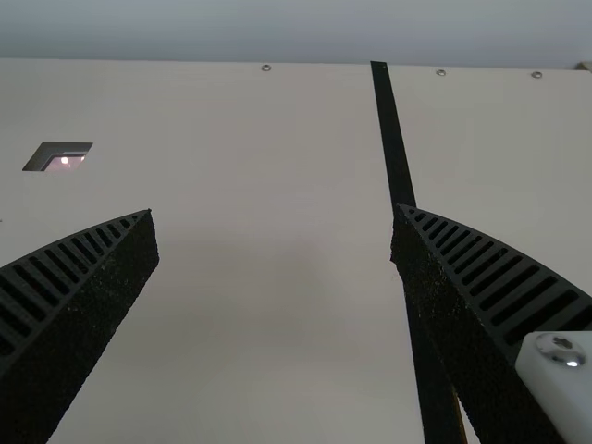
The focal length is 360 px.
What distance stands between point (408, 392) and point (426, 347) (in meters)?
0.037

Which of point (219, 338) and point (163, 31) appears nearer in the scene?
point (219, 338)

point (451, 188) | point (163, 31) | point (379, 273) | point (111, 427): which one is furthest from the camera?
point (163, 31)

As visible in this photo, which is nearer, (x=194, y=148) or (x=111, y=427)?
(x=111, y=427)

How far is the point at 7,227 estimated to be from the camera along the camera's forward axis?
352mm

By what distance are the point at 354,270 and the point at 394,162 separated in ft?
0.492

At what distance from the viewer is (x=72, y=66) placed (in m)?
0.548

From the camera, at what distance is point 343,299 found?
0.993ft

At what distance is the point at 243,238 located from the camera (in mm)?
342

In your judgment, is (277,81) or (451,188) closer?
(451,188)

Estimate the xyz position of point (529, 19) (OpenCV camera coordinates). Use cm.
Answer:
(33.7, -29.3, 52.1)

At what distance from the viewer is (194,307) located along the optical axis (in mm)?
299

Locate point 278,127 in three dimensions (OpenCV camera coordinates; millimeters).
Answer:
(-22, -116, 445)

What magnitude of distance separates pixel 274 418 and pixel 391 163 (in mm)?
281

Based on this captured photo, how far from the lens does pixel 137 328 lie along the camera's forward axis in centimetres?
28.8

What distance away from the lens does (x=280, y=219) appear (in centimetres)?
35.5

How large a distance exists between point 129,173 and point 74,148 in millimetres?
91

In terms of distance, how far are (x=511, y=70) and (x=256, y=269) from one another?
1.578 feet

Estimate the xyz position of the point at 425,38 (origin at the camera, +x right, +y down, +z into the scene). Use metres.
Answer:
(0.197, -0.279, 0.549)

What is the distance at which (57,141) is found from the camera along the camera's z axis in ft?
1.430

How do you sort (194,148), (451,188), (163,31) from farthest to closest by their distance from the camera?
(163,31), (194,148), (451,188)

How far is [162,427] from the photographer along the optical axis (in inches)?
9.62

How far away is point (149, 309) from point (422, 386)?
21.9cm
